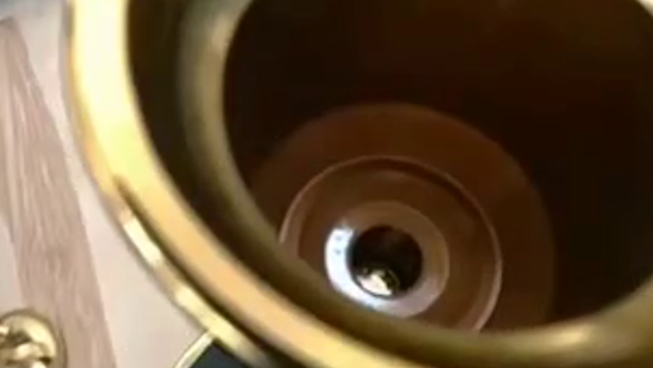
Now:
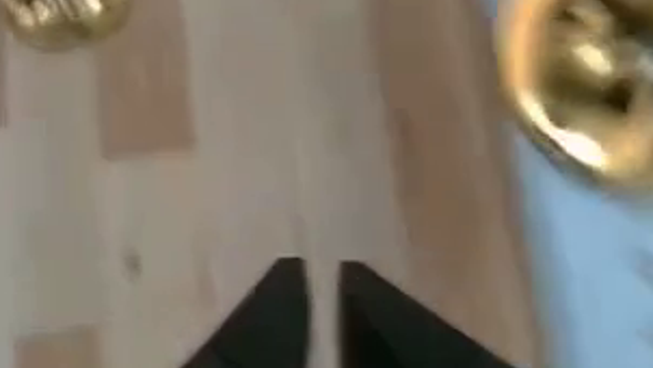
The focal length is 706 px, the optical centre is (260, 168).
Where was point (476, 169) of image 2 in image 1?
out of view
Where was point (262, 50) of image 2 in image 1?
out of view
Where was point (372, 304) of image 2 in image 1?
on the gripper
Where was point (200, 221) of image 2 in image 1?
out of view
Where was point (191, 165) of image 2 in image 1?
out of view
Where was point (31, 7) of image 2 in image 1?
out of view
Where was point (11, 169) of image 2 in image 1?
out of view
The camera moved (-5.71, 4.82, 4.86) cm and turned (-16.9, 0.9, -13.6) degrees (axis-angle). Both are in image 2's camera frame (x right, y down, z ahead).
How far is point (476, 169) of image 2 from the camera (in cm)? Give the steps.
Match in image 1: out of view, so can't triangulate
Depth ~ 31.6 cm
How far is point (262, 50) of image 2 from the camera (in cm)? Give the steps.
Match in image 1: out of view, so can't triangulate
Depth ~ 33.9 cm
